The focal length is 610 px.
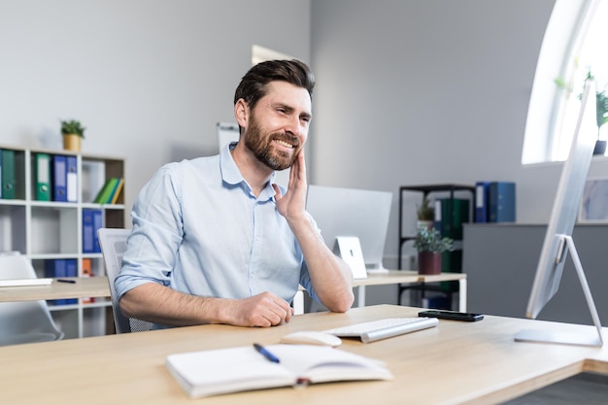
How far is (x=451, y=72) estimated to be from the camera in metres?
5.21

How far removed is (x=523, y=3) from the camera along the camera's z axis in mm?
4715

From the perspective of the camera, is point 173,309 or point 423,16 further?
point 423,16

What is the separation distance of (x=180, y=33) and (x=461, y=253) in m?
3.05

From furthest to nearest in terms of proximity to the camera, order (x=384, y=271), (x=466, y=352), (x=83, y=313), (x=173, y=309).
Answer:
1. (x=83, y=313)
2. (x=384, y=271)
3. (x=173, y=309)
4. (x=466, y=352)

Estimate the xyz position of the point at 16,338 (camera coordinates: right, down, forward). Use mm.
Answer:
(-1333, 629, 2811)

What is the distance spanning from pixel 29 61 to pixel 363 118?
2979 millimetres

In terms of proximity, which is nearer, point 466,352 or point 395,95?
point 466,352

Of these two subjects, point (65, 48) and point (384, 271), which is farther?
point (65, 48)

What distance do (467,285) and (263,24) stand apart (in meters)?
3.32

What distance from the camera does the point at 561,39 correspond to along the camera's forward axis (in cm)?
468

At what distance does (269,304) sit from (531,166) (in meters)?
3.71

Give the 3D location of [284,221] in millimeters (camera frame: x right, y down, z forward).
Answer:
(-59, 58, 1804)

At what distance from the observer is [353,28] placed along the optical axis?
6.10m

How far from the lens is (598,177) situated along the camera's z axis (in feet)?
13.5

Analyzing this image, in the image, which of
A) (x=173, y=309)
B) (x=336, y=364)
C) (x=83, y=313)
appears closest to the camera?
(x=336, y=364)

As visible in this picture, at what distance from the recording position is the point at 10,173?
3.99 m

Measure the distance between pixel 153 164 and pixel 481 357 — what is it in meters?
4.38

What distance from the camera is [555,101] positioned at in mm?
4801

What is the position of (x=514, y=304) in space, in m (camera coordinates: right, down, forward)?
(1.38, 0.67, 3.97)

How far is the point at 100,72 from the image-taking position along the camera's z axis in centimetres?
482

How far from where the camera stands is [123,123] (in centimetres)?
495

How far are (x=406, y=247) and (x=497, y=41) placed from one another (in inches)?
75.0
